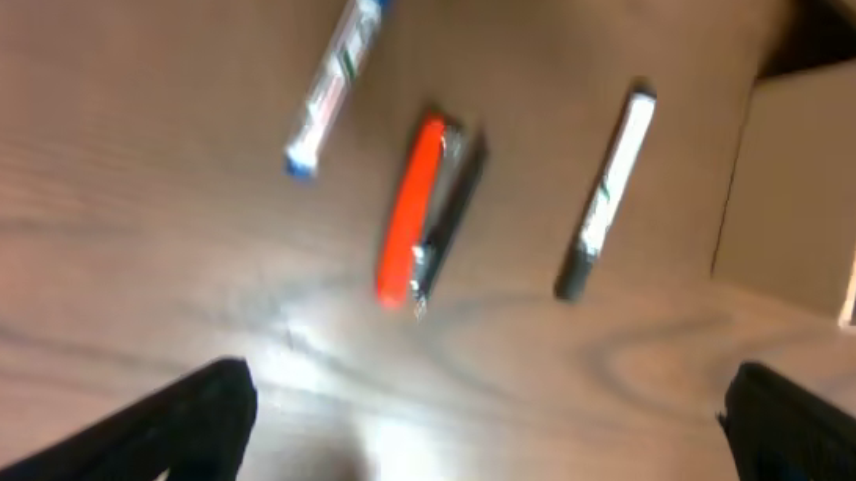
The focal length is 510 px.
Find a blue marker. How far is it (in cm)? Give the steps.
Position in the image: (342, 60)
Edge pixels: (330, 42), (366, 58)
Size in pixels = √((366 − 330)² + (58 − 42)²) = 39 px
True size ≈ 1.9 cm
Depth = focal length × true size / size in pixels = 510 × 1.9 / 39 = 24.8 cm
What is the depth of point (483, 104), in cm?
29.8
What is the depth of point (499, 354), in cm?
31.3
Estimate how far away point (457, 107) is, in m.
0.294
